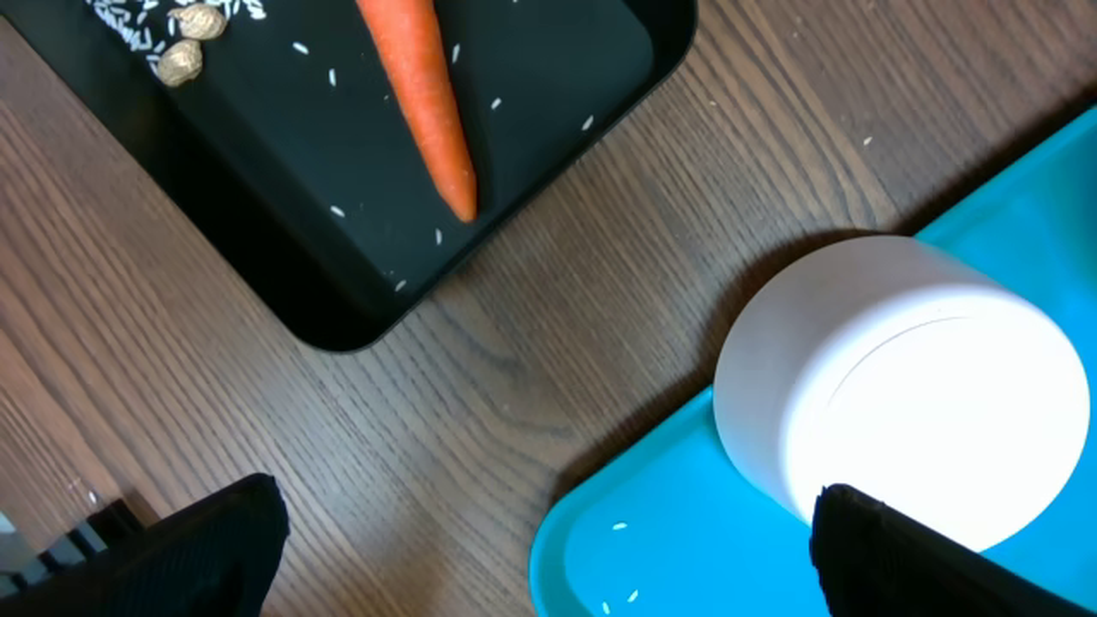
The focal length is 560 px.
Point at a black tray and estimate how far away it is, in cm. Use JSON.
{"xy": [268, 146], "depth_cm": 23.6}
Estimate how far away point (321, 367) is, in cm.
25.3
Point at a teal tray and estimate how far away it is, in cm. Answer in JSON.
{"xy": [664, 540], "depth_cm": 24.5}
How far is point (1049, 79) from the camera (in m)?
0.210
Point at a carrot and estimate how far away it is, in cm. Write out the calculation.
Position in the image: (413, 52)
Endpoints: (403, 115), (453, 94)
Size in the image = √((453 - 403)² + (115 - 94)²) = 54 px
Real size ≈ 2.1 cm
Distance = focal length · real size / size in the image = 560 · 2.1 / 54 = 21.8 cm
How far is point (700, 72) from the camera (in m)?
0.220
